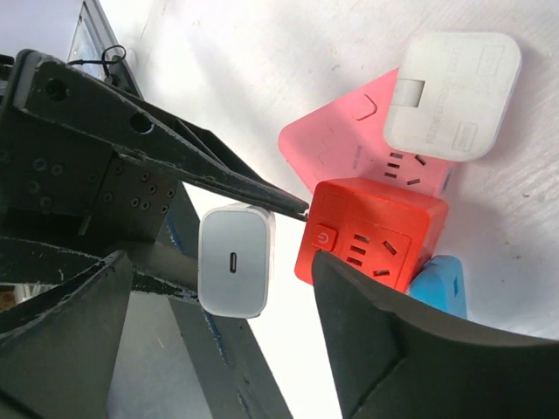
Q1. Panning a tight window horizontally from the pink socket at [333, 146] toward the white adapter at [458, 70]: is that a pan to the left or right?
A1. right

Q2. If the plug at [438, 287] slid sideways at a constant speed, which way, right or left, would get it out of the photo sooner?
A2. right

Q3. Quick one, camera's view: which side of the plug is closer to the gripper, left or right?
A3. left

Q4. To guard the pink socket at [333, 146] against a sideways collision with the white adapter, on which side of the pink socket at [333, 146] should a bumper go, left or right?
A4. right

